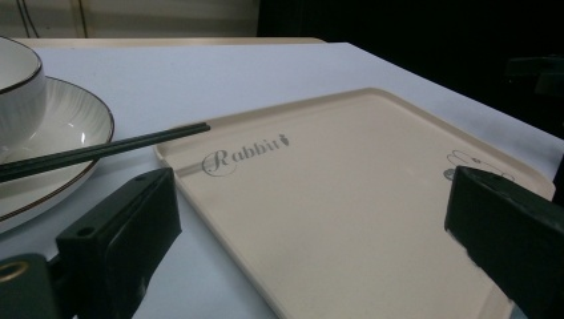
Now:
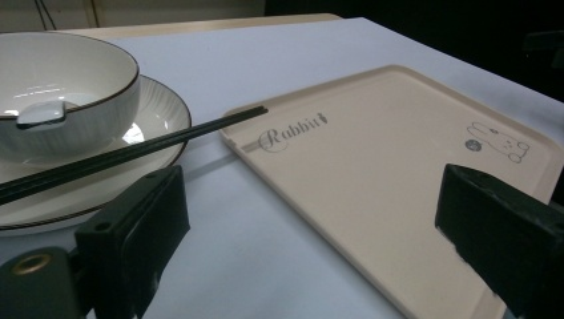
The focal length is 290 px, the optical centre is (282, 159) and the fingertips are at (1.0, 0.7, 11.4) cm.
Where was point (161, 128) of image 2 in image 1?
[76, 140]
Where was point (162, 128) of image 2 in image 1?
[78, 141]
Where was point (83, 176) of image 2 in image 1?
out of view
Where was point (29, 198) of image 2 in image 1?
out of view
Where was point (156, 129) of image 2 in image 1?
[69, 141]
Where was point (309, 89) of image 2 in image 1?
[273, 108]
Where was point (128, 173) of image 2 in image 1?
[18, 196]
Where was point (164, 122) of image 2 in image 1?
[81, 135]
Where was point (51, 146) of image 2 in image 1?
out of view
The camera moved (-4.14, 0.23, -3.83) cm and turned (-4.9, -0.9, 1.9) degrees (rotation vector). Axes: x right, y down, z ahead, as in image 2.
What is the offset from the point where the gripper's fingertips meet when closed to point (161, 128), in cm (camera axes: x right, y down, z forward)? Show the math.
Same point in image 1: (76, 140)
Lens distortion: small
Without the rotation = (76, 140) rotated by (4.9, 0.9, -1.9) degrees = (80, 122)
Disparity in x = 80 - 161 = -81 px
Pixels from centre = 80 - 282 = -202 px
Depth = (focal length · move right - pixels from centre · move ahead) / disparity = (290 · (-4.14) - (-202) · (-3.83)) / (-81) = (-1200.6 - 773.66) / (-81) = -1974.26 / (-81) = 24.4 cm
Right of the camera = (x - centre x) · depth / focal length = (161 - 282) · 24.4 / 290 = -10.2 cm
Down from the camera = (y - centre y) · depth / focal length = (128 - 159) · 24.4 / 290 = -2.6 cm
From the fingertips = (right, down, depth) - fingertips = (-10.2, -2.6, 24.4) - (1.0, 0.7, 11.4) = (-11.2, -3.3, 13.0) cm
If I closed now, would that point be between the fingertips? no
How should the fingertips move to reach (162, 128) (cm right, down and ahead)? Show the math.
Same point in image 1: (78, 141)
Lens distortion: small
Without the rotation = (78, 141) rotated by (4.9, 0.9, -1.9) degrees = (82, 123)
Disparity in x = 82 - 162 = -80 px
Pixels from centre = 82 - 282 = -200 px
Depth = (focal length · move right - pixels from centre · move ahead) / disparity = (290 · (-4.14) - (-200) · (-3.83)) / (-80) = (-1200.6 - 766) / (-80) = -1966.6 / (-80) = 24.6 cm
Right of the camera = (x - centre x) · depth / focal length = (162 - 282) · 24.6 / 290 = -10.2 cm
Down from the camera = (y - centre y) · depth / focal length = (128 - 159) · 24.6 / 290 = -2.6 cm
From the fingertips = (right, down, depth) - fingertips = (-10.2, -2.6, 24.6) - (1.0, 0.7, 11.4) = (-11.2, -3.3, 13.2) cm
If I closed now, would that point be between the fingertips? no
